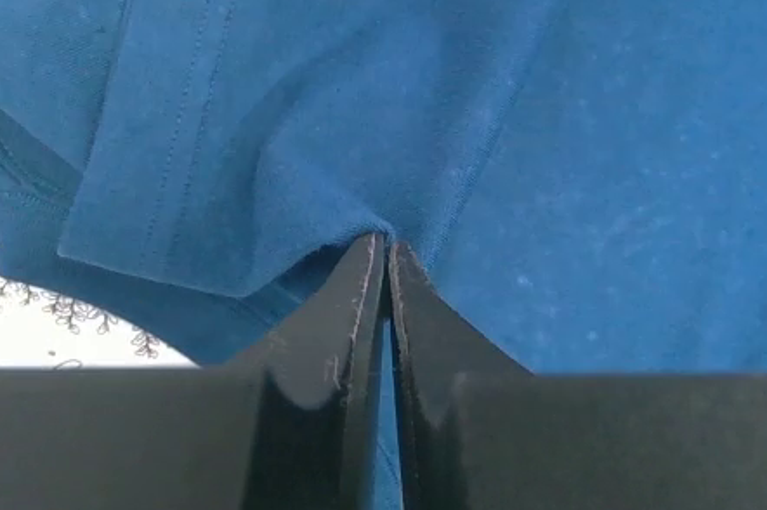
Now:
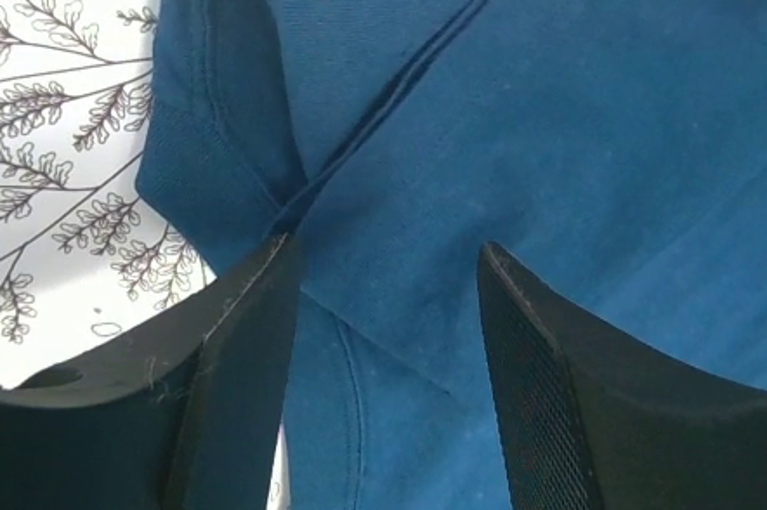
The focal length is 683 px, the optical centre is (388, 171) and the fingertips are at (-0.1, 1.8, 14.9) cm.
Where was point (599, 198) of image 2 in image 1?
[431, 44]
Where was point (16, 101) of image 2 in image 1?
out of view
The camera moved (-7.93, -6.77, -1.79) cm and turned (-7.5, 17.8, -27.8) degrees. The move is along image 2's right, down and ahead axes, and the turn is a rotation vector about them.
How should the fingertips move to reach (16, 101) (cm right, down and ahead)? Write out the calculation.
Same point in image 1: out of view, so can't triangulate
Depth ≈ 14.4 cm
Right of the camera = (x − centre x) × depth ÷ focal length = (16 − 388) × 14.4 ÷ 683 = -7.8 cm
Down from the camera = (y − centre y) × depth ÷ focal length = (101 − 171) × 14.4 ÷ 683 = -1.5 cm
Offset = (right, down, depth) − fingertips = (-7.8, -1.5, 14.4) − (-0.1, 1.8, 14.9) = (-7.7, -3.3, -0.5) cm
Is that point where the fingertips would close? no
